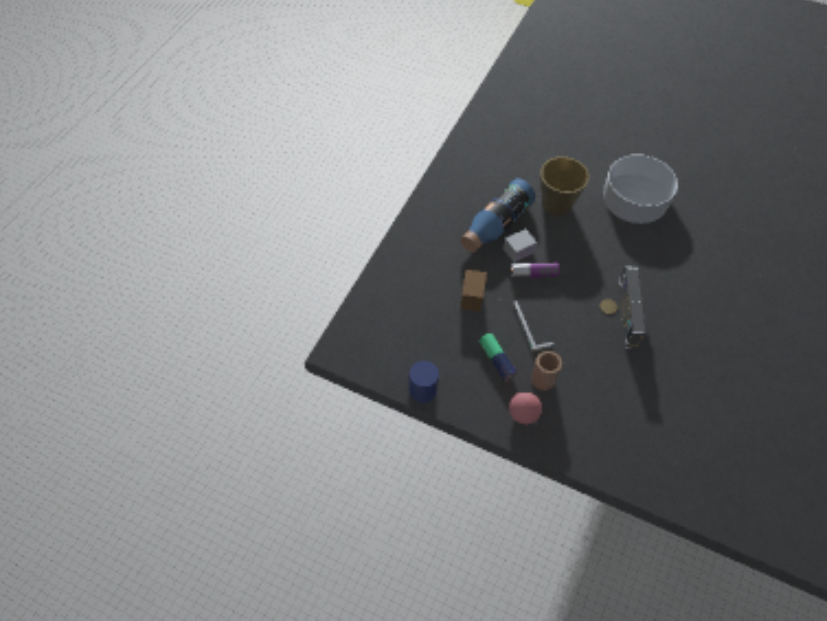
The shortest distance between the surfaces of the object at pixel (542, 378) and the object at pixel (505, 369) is 2.1 centimetres.
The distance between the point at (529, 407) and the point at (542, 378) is 5.4 centimetres.
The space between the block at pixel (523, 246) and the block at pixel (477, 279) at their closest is 6.8 centimetres.
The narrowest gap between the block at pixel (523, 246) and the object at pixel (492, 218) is 1.3 centimetres.
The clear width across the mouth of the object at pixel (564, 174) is 6.9 centimetres.
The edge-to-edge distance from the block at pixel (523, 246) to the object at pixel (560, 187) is 6.4 centimetres.
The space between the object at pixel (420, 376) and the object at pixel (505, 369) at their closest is 8.6 centimetres.
